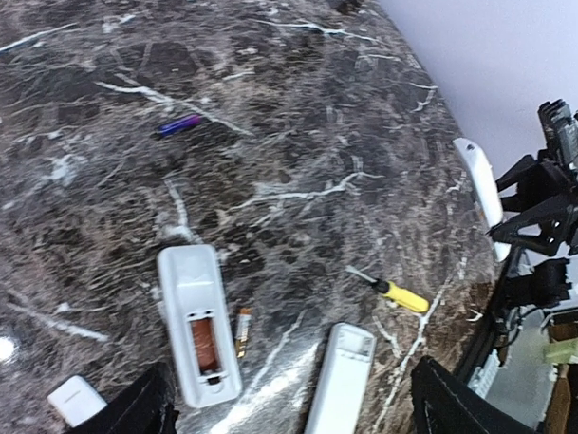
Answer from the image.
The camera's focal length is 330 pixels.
Should the gripper head right in the camera's view if it wants to get sideways closer to the white plastic remote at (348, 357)?
A: no
B: yes
B: yes
Swiping the white plastic remote away from the gripper: right or left, from the camera's view?
A: right
B: left
A: right
